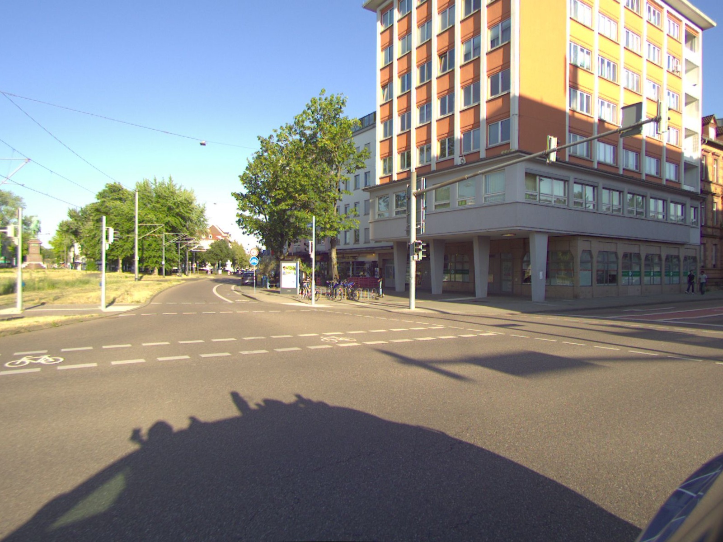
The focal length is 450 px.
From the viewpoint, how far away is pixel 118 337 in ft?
30.7

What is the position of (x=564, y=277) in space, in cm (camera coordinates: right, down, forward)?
(1367, 39, 3146)

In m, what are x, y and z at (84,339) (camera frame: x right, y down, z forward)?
(-5.74, 1.37, 8.93)

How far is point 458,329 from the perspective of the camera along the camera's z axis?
1218cm

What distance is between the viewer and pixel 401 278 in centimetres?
3724

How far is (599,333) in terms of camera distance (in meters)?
12.0

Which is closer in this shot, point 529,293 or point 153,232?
point 529,293

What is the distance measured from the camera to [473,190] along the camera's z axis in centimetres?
2850

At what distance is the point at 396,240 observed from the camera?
3696cm

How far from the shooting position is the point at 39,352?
24.5 ft

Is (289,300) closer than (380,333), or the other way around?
(380,333)

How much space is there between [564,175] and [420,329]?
20.3 m

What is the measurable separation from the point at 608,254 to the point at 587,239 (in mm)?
2879

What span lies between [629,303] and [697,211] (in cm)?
2101

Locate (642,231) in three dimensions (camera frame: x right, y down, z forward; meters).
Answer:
(20.06, -2.69, 33.61)

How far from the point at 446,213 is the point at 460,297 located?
529 centimetres

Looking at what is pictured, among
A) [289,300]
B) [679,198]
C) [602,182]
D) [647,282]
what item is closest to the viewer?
[289,300]

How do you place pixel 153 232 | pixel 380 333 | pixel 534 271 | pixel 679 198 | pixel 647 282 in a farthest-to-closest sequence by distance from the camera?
pixel 153 232
pixel 679 198
pixel 647 282
pixel 534 271
pixel 380 333

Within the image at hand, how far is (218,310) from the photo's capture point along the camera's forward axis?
56.4 feet

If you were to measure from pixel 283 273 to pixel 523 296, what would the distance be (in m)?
16.1

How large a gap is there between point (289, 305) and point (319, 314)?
5233 millimetres

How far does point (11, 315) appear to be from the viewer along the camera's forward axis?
1338cm

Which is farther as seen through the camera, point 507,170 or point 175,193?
point 175,193
